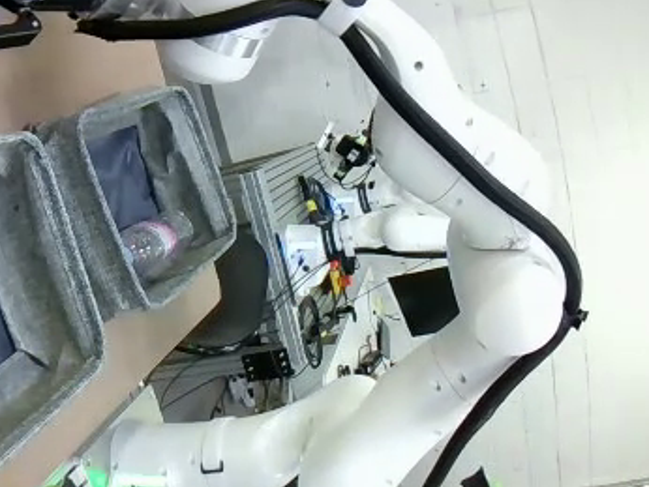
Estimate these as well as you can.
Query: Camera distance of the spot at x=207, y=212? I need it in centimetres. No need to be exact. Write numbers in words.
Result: ninety-one centimetres
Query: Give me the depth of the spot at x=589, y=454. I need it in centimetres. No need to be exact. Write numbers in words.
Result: three hundred sixty-seven centimetres
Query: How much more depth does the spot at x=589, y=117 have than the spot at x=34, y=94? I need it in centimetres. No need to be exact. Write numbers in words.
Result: two hundred fifty-nine centimetres
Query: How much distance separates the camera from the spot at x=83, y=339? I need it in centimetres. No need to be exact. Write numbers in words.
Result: fifty-nine centimetres
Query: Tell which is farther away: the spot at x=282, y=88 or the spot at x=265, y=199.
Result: the spot at x=282, y=88
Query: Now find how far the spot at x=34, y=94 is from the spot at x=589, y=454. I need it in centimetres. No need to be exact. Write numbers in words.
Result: three hundred eighty centimetres
